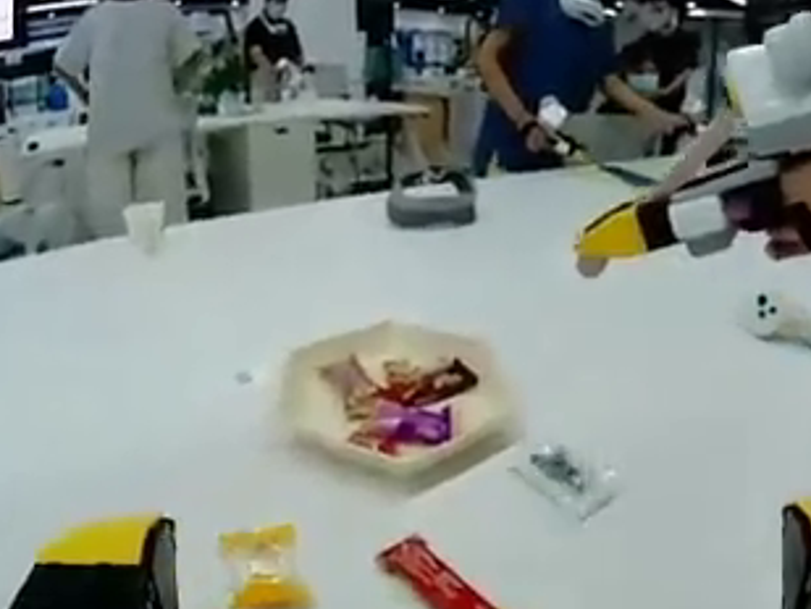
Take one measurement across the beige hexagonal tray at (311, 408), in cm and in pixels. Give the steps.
Actual size ≈ 20.2 cm
Edges: (282, 399), (513, 399)
Apparent size = 513 - 282 = 231 px
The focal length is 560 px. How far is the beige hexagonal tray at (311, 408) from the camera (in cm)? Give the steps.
Distance from the camera = focal length × actual size / apparent size = 560 × 20.2 / 231 = 49.0 cm
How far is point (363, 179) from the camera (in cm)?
425.6
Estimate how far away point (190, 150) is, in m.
2.306
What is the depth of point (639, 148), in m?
1.848
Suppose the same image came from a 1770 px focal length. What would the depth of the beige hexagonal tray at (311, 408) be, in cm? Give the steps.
Distance from the camera = focal length × actual size / apparent size = 1770 × 20.2 / 231 = 154.8 cm
